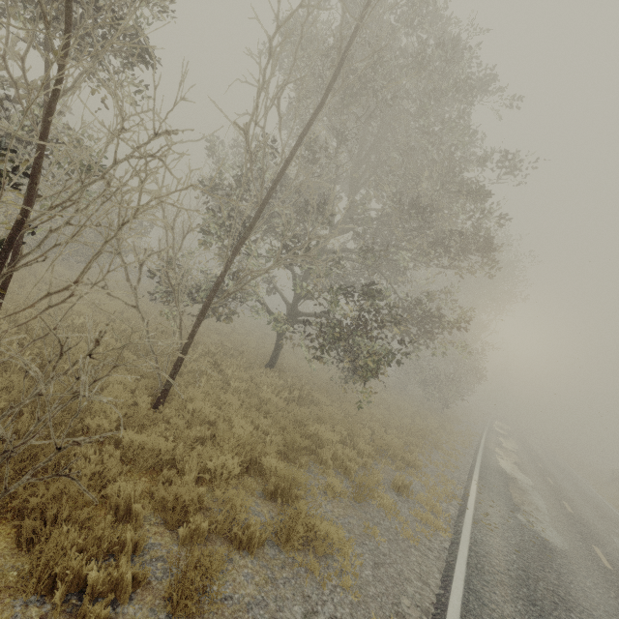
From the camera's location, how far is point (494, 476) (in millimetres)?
13609

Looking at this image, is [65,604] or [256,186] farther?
[256,186]

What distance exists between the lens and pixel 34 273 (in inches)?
510

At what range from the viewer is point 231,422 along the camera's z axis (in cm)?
784

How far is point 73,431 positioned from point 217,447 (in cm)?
241

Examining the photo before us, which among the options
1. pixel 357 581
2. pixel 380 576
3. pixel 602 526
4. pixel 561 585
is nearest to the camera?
pixel 357 581

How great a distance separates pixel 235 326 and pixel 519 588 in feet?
61.4

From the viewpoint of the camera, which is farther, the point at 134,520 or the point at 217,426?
the point at 217,426

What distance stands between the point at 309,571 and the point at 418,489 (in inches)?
227

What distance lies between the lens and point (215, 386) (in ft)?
31.3

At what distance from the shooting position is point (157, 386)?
27.3 feet

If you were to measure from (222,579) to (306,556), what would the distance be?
57.3 inches

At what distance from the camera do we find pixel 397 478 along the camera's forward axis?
8445mm

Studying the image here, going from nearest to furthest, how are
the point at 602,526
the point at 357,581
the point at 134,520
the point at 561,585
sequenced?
the point at 134,520 → the point at 357,581 → the point at 561,585 → the point at 602,526

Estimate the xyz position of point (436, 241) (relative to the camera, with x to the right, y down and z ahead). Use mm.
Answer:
(4976, -2668, 12109)

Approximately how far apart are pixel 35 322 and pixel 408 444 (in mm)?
13378

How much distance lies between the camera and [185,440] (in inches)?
236

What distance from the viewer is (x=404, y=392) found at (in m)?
29.0

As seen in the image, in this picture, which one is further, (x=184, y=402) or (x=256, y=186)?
(x=256, y=186)

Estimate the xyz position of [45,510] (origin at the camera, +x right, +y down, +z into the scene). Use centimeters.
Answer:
(-291, 222, 342)

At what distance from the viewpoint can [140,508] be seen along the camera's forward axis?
3.99m

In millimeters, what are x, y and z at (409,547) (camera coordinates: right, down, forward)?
(1979, 4712, 6117)

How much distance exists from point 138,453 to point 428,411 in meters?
23.0
